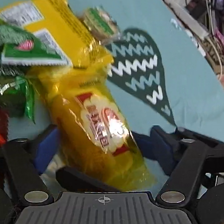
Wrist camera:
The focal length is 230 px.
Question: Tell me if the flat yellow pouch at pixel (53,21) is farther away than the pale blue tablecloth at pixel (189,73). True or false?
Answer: False.

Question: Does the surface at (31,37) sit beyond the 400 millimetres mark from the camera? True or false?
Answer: False.

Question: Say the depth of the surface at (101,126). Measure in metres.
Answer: 0.165 metres.

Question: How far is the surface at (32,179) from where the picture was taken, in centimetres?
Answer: 7.3 centimetres.

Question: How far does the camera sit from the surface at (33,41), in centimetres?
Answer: 16.1 centimetres.

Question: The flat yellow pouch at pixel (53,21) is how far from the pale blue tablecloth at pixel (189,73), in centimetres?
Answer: 25.0 centimetres.

